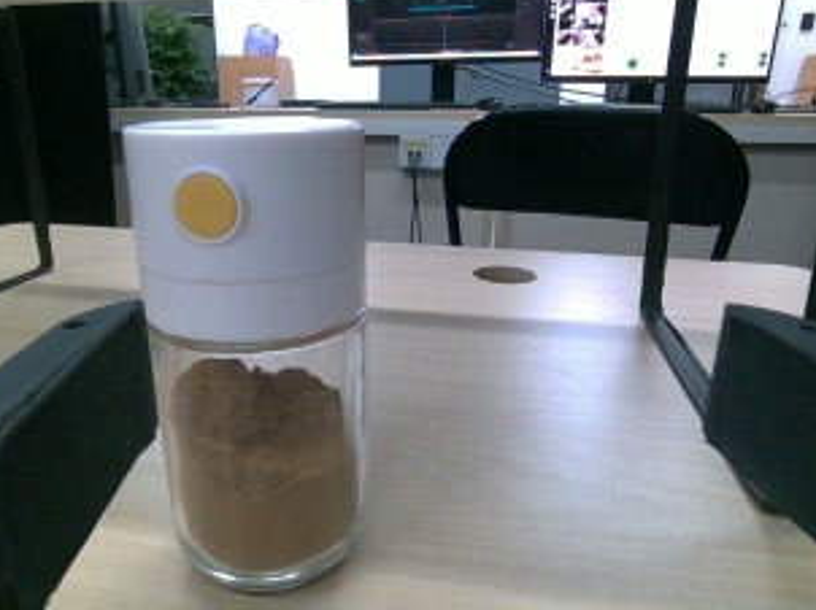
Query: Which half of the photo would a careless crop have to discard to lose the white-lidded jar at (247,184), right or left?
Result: left
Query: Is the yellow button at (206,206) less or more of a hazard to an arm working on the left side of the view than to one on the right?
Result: more
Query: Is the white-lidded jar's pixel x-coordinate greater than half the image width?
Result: no
